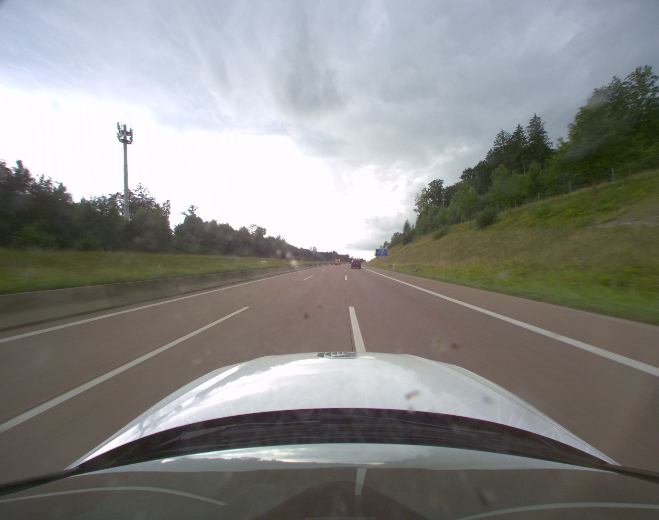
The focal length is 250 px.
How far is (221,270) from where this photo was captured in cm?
1680

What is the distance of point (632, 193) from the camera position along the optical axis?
1768 cm

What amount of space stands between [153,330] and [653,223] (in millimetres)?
23246

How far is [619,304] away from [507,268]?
11.0 m

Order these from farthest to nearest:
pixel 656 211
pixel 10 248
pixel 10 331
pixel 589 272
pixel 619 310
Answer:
pixel 10 248
pixel 656 211
pixel 589 272
pixel 619 310
pixel 10 331

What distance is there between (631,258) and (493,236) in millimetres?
20026

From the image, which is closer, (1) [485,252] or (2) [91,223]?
(1) [485,252]

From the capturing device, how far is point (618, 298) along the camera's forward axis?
28.3 ft

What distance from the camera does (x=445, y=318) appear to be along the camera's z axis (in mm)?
6358

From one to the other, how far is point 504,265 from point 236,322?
760 inches

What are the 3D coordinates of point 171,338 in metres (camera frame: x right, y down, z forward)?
(-3.23, 1.58, 4.90)

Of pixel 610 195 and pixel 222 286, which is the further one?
pixel 610 195

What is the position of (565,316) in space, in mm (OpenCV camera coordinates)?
(5963, 1474, 6366)

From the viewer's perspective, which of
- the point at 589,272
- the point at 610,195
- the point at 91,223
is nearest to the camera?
the point at 589,272

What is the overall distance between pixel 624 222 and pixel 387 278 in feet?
50.3

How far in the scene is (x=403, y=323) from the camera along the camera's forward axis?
19.3 feet

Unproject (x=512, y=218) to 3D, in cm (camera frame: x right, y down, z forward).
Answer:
(2289, -511, 3158)

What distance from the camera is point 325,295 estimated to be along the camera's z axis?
35.4ft

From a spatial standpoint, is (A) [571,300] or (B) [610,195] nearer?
(A) [571,300]

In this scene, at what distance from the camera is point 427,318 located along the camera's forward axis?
6.30 metres

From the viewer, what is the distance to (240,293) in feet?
38.9

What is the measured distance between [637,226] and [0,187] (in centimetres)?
6484

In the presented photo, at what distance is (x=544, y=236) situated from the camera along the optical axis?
20508 millimetres
